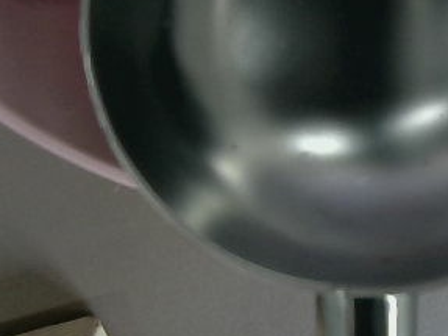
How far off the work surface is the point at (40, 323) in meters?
~0.000 metres
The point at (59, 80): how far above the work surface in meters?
~0.079 metres
